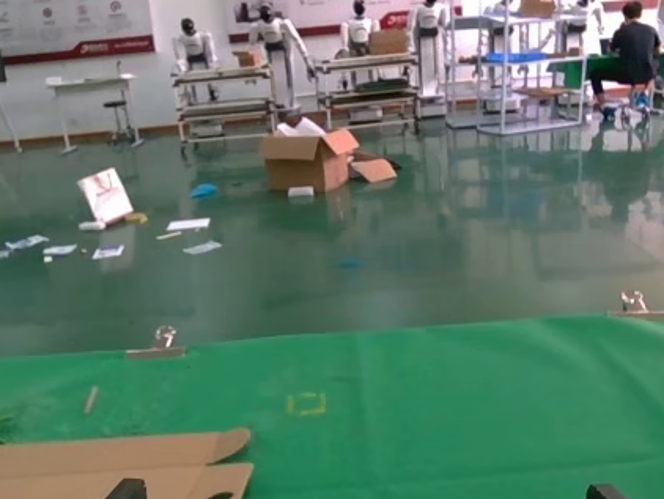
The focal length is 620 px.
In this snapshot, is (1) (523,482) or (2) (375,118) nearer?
(1) (523,482)

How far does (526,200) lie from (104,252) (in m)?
2.72

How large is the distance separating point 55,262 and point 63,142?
11.990ft

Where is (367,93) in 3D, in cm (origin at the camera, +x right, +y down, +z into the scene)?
(36.2, -159.7, 628.3)

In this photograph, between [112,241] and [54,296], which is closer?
[54,296]

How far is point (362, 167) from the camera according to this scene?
4.72 m

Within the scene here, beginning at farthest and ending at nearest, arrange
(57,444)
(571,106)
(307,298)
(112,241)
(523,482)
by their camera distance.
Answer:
(571,106), (112,241), (307,298), (57,444), (523,482)

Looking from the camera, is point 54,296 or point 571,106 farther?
point 571,106

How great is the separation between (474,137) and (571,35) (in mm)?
1360

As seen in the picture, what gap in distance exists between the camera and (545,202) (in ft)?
13.32

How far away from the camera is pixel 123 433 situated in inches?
24.32

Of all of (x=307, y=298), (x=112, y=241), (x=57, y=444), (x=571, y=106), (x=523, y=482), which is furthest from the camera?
(x=571, y=106)

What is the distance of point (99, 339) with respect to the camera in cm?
265.9

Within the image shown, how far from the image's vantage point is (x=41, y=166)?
237.74 inches

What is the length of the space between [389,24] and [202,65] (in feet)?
6.45

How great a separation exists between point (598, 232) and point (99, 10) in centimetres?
519.3

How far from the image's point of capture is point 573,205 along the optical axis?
12.950 ft

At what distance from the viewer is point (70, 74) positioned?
20.864 ft

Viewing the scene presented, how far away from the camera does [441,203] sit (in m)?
4.17

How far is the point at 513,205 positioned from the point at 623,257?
1.00m

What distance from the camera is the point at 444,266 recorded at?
124.21 inches

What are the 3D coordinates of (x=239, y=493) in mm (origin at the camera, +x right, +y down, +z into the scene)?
(-71, 189, 480)

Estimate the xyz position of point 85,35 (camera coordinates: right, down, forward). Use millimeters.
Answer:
(-2516, -2188, 6200)
